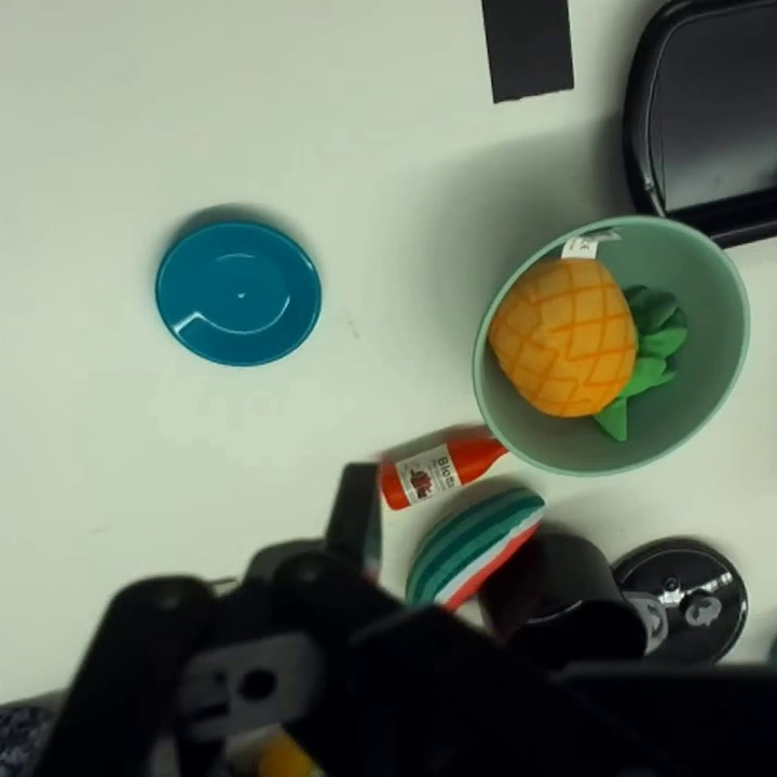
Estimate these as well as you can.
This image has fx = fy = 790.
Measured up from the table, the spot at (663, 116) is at 0 mm.
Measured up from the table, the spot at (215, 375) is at 0 mm.
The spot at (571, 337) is 93 mm above the table.
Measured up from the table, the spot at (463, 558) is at 48 mm.
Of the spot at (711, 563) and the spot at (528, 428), the spot at (528, 428) is higher.
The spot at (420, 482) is 33 mm above the table.
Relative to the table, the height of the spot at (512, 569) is 37 mm.
